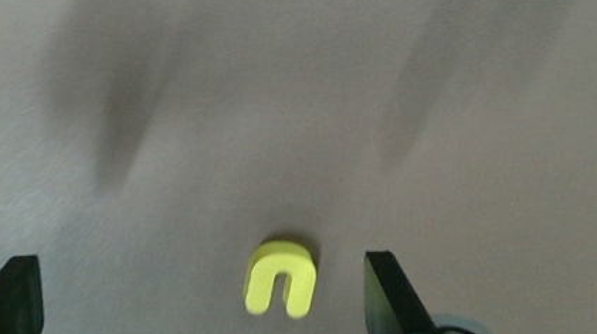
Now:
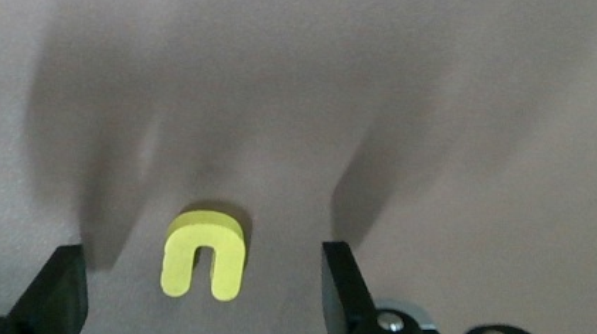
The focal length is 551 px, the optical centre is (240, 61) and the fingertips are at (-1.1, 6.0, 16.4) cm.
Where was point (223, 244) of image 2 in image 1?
[298, 270]
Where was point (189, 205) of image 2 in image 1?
[269, 236]
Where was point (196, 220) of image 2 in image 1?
[277, 250]
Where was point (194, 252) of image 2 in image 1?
[275, 277]
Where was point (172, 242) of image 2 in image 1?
[257, 269]
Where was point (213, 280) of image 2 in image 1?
[288, 300]
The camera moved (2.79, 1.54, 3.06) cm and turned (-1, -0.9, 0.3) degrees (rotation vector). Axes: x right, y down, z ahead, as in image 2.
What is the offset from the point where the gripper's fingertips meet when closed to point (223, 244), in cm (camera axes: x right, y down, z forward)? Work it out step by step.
Match in image 1: (298, 270)
Lens distortion: small
Corrected for the turn = (298, 270) rotated by (1, 0.9, -0.3) degrees = (307, 259)
Shift in x = 307 - 223 = 84 px
Pixels from centre = 307 - 240 = 67 px
Depth = (focal length × move right - pixels from centre × move ahead) / shift = (551 × 2.79 - 67 × 3.06) / 84 = (1537.29 - 205.02) / 84 = 1332.27 / 84 = 15.9 cm
Right of the camera = (x - centre x) × depth / focal length = (223 - 240) × 15.9 / 551 = -0.5 cm
Down from the camera = (y - centre y) × depth / focal length = (244 - 61) × 15.9 / 551 = 5.3 cm
From the fingertips = (right, down, depth) - fingertips = (-0.5, 5.3, 15.9) - (-1.1, 6.0, 16.4) = (0.6, -0.7, -0.5) cm
Between the fingers? yes
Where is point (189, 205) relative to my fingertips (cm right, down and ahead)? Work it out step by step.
Match in image 1: (269, 236)
Lens distortion: small
Corrected for the turn = (269, 236) rotated by (1, 0.9, -0.3) degrees = (278, 225)
Shift in x = 278 - 189 = 89 px
Pixels from centre = 278 - 240 = 38 px
Depth = (focal length × move right - pixels from centre × move ahead) / shift = (551 × 2.79 - 38 × 3.06) / 89 = (1537.29 - 116.28) / 89 = 1421.01 / 89 = 16.0 cm
Right of the camera = (x - centre x) × depth / focal length = (189 - 240) × 16.0 / 551 = -1.5 cm
Down from the camera = (y - centre y) × depth / focal length = (205 - 61) × 16.0 / 551 = 4.2 cm
From the fingertips = (right, down, depth) - fingertips = (-1.5, 4.2, 16.0) - (-1.1, 6.0, 16.4) = (-0.4, -1.8, -0.4) cm
Between the fingers? maybe
